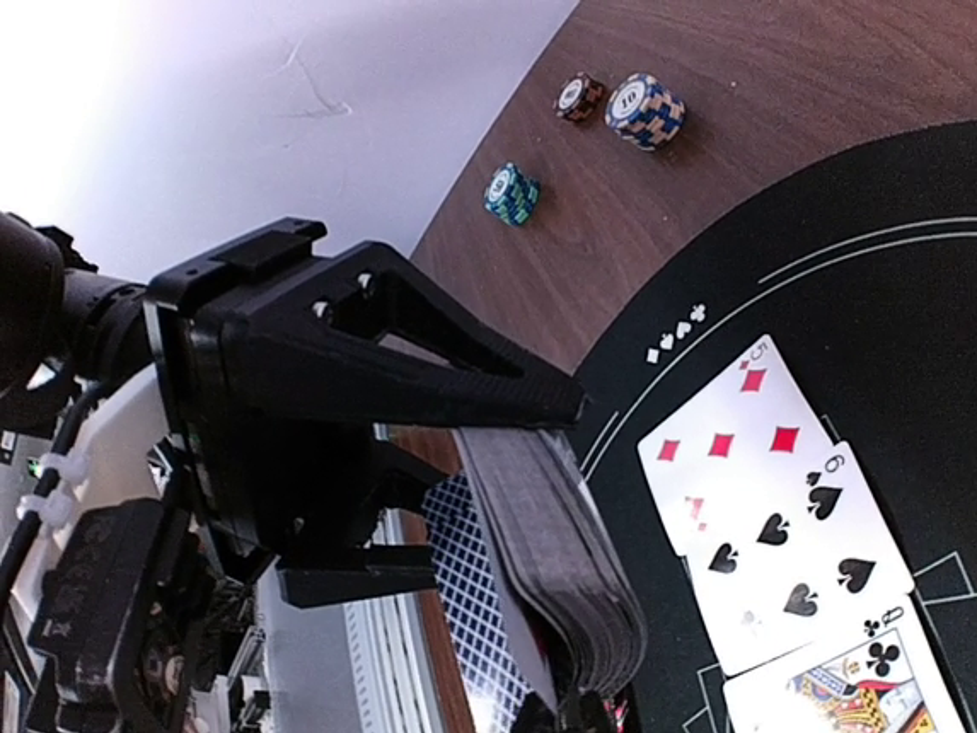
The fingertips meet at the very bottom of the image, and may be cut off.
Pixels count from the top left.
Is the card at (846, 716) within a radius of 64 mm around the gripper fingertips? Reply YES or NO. NO
